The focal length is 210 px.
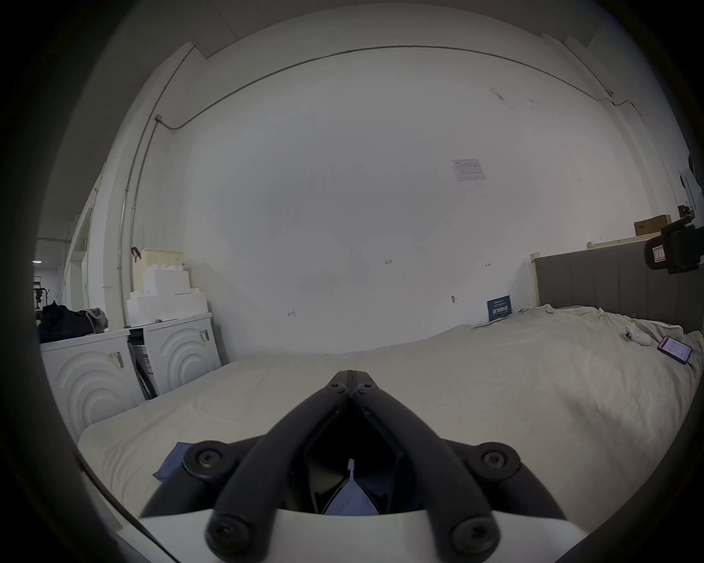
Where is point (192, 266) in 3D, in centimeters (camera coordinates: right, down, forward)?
(-132.0, -13.1, 138.9)

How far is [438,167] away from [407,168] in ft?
0.675

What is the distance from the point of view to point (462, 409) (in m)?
0.405

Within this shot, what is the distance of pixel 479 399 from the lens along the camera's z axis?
1.372 ft

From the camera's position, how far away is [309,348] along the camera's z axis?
123.7cm

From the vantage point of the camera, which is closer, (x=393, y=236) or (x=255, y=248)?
(x=393, y=236)

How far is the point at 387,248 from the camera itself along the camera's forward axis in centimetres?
117.9

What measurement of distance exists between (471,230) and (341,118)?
3.917 feet

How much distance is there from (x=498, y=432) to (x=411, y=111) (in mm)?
1788

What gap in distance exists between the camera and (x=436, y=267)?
1142 millimetres

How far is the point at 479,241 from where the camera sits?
1.105m

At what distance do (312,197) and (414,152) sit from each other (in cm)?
72.9

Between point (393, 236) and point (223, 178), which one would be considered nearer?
point (393, 236)

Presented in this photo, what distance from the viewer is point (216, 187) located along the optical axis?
1352 millimetres

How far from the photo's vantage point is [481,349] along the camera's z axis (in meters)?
0.705

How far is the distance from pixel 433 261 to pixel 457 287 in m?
0.216

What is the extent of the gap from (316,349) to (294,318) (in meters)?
0.236

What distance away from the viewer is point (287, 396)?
2.131 feet

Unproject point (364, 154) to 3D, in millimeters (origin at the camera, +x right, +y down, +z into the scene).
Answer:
(78, -832, 1191)

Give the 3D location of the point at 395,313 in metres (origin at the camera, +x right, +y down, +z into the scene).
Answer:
(0.245, 0.180, 1.169)

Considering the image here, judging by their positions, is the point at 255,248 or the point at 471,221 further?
the point at 255,248
